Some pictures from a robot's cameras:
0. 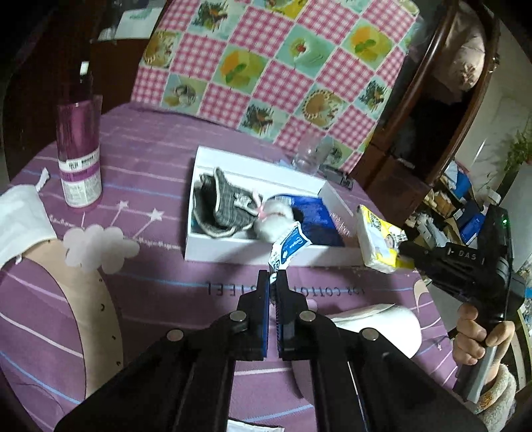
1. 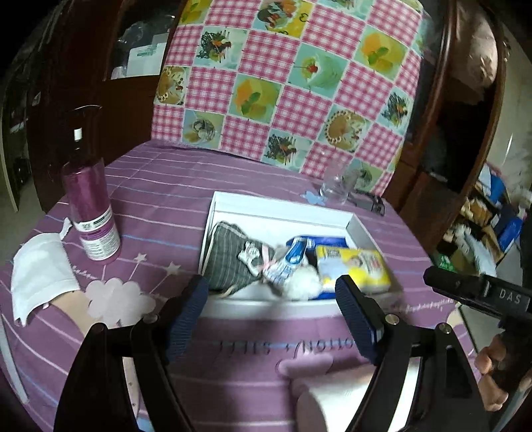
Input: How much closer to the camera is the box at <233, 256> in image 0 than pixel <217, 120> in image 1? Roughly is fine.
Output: 11 inches
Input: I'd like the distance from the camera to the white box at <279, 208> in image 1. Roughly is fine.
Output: 14 inches
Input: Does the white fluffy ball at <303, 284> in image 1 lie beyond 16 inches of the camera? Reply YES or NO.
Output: NO
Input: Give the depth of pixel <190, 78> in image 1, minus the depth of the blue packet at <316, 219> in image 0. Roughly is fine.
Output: 4 inches
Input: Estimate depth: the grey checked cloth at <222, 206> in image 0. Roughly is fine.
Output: 7 inches
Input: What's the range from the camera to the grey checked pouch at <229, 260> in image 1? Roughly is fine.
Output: 7 inches
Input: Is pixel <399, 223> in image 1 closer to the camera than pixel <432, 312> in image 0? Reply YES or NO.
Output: NO
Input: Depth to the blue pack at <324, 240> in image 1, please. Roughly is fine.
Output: 12 inches
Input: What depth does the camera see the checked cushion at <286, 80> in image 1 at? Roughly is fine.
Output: 16 inches
